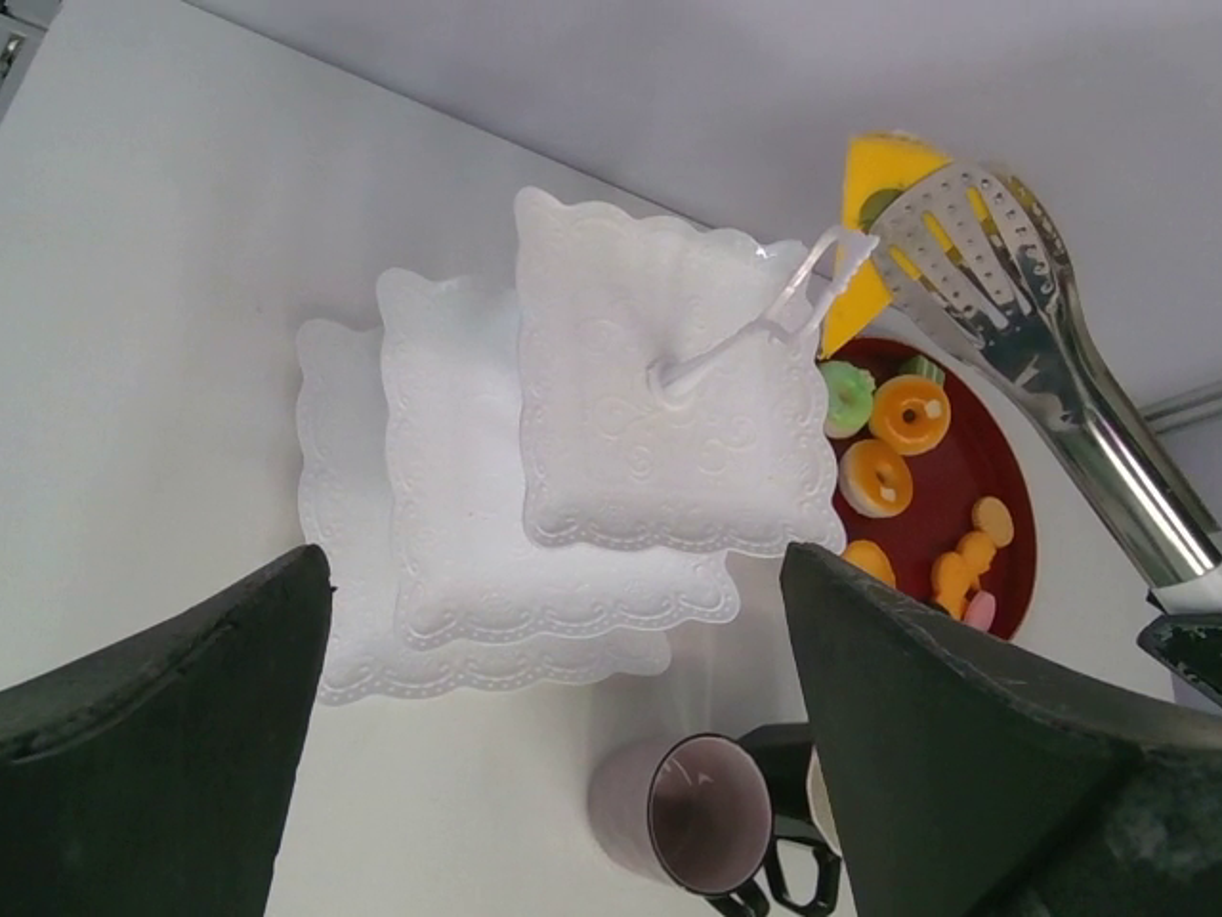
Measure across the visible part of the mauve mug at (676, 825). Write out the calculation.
Physical span ≈ 11.0 cm
Opposite edges: (592, 825), (770, 825)
Span in the image = 770 - 592 = 178 px
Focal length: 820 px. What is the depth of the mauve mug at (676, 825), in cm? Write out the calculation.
Distance = focal length * physical span / span in the image = 820 * 11.0 / 178 = 50.7 cm
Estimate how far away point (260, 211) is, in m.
0.564
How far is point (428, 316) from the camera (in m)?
0.426
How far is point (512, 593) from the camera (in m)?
0.413
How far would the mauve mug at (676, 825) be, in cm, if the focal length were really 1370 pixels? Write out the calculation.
Distance = focal length * physical span / span in the image = 1370 * 11.0 / 178 = 84.7 cm
